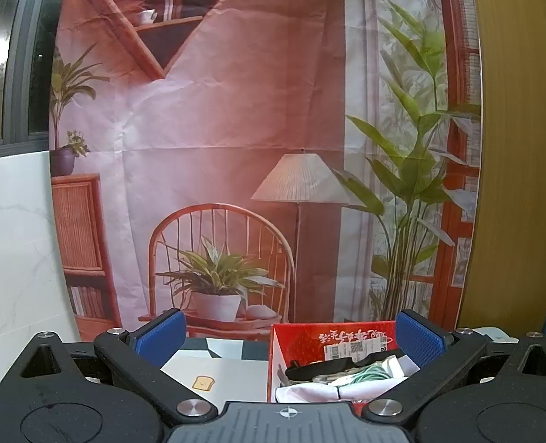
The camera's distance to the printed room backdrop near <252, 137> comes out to 782 mm.
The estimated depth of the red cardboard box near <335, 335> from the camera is 605 mm.
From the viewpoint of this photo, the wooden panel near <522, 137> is 657 mm away.
